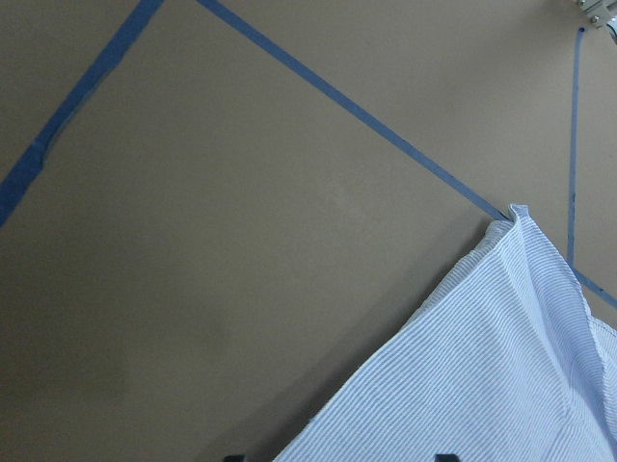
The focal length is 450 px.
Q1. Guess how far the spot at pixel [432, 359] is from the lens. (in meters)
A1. 0.279 meters or so.

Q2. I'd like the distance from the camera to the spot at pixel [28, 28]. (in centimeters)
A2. The camera is 21.3 centimeters from the spot at pixel [28, 28].

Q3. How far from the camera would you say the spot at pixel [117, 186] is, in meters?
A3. Close to 0.216 meters.

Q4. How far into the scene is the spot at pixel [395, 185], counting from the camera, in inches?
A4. 12.5 inches, roughly.

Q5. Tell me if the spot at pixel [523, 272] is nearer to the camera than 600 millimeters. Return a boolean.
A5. true

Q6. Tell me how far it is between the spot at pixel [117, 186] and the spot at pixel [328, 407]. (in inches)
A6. Roughly 6.0 inches in a straight line.

